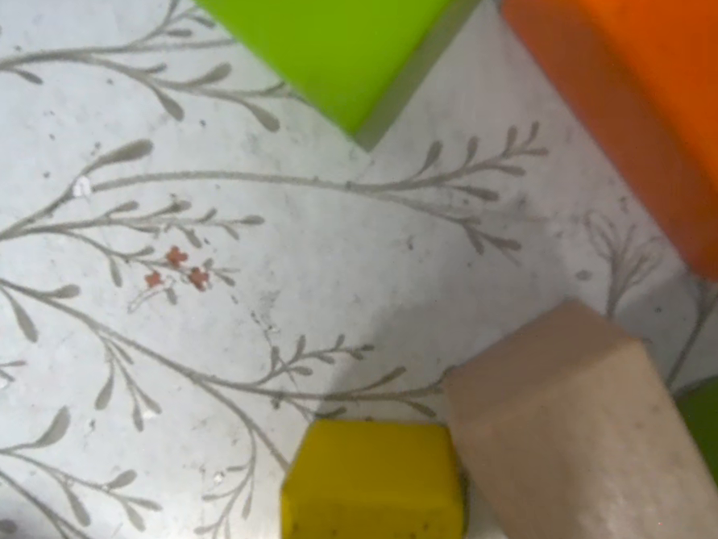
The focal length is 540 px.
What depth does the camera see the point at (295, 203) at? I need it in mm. The range from the camera to the point at (295, 203) is 106 millimeters.
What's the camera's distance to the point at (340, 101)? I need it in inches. From where the picture was taken, the point at (340, 101) is about 3.0 inches away.
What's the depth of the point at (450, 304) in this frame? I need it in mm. The depth of the point at (450, 304) is 105 millimeters.
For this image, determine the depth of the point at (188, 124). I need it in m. The camera sees the point at (188, 124) at a depth of 0.106 meters.
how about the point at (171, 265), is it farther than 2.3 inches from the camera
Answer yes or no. Yes
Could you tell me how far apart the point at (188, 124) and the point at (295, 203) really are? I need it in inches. The 3D distance between the point at (188, 124) and the point at (295, 203) comes to 1.0 inches.
